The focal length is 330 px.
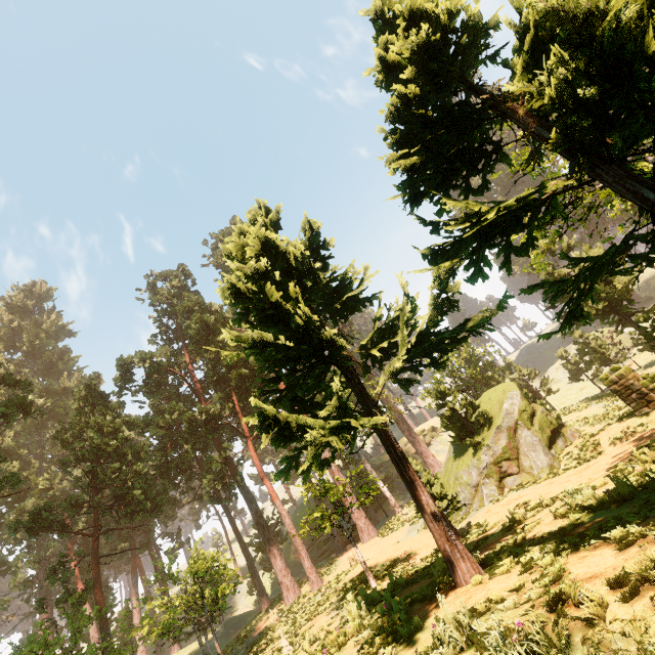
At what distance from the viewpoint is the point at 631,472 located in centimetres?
812

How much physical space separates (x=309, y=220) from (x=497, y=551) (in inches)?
365

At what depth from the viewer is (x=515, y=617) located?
365 cm

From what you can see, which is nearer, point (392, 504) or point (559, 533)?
point (559, 533)

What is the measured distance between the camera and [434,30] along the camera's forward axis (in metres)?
4.82

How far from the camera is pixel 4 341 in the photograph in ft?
181

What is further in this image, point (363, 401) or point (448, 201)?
point (363, 401)

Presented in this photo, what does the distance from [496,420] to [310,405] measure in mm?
13980

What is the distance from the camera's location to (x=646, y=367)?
1304 inches

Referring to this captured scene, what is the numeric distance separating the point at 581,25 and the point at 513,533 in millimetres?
10749

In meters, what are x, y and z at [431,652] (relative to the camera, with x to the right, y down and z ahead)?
(1.19, 3.73, 3.76)

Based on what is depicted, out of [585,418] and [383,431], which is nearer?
[383,431]

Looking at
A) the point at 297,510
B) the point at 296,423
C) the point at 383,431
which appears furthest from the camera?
the point at 297,510

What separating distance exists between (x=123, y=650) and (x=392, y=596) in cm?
2020

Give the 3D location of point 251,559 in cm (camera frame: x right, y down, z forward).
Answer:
(-660, 2005, 2833)

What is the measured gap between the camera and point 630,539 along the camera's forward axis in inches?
150

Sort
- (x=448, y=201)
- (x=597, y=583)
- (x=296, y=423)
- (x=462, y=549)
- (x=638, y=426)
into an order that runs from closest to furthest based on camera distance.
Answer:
(x=597, y=583), (x=448, y=201), (x=296, y=423), (x=462, y=549), (x=638, y=426)

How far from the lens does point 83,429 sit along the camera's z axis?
2630cm

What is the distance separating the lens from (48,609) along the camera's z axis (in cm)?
3897

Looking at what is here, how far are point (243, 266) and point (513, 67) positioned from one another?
6122 millimetres

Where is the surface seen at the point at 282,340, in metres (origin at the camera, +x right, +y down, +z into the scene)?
(-0.94, 0.27, 6.94)

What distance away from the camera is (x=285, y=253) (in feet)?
26.6

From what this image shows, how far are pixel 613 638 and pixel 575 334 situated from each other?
38036 mm
